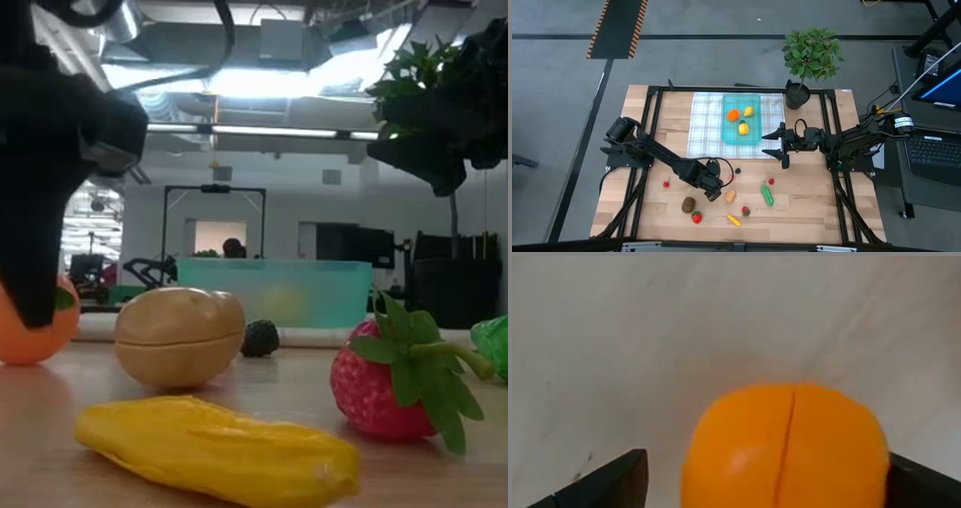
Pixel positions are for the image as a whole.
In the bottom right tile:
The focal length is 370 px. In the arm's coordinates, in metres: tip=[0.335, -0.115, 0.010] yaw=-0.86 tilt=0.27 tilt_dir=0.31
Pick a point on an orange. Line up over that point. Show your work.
Orange: pixel (785, 482)
Going straight down, the gripper lands at: (747, 464)
Gap right in the image ≈ 0.003 m
Gap up in the image ≈ 0.002 m
Image right, in the arm's axes = (cos(yaw), sin(yaw)) = (cos(-0.86), sin(-0.86)) = (0.652, -0.758)
Image up, in the arm's axes = (-sin(yaw), cos(yaw)) = (0.758, 0.652)
Move = gap right × image right + gap up × image up = 0.003 × (0.652, -0.758) + 0.002 × (0.758, 0.652) = (0.003, -0.001) m
Goal = tip + move = (0.335, -0.115) + (0.003, -0.001) = (0.338, -0.116) m
Length of the move = √(0.003² + (-0.001)²) = 0.003 m
Lined up before the move (within 0.02 m)? 0.003 < 0.02, so yes
